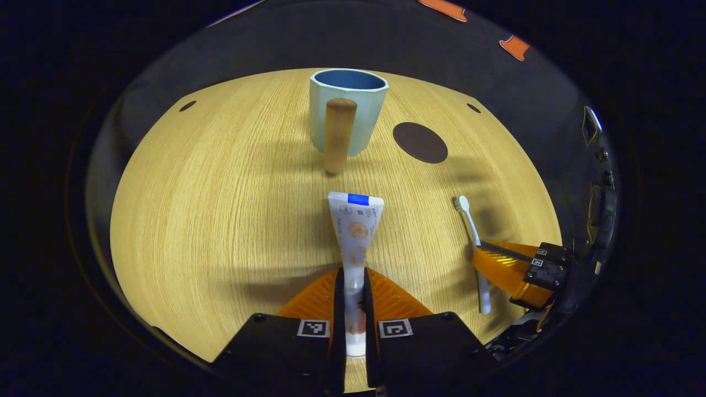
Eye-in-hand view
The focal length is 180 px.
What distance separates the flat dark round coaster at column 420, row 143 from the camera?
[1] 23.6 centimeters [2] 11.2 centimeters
[1] 23.6 centimeters

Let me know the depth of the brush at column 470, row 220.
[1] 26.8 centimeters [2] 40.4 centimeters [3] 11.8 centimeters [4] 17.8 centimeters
[4] 17.8 centimeters

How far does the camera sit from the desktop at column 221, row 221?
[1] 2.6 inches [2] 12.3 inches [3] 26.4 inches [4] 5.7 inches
[4] 5.7 inches

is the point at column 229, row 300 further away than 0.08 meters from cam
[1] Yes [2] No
[1] Yes

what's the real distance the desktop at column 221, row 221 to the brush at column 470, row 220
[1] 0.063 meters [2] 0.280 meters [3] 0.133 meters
[2] 0.280 meters

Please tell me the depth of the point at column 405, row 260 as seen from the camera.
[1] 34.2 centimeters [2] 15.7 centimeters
[2] 15.7 centimeters

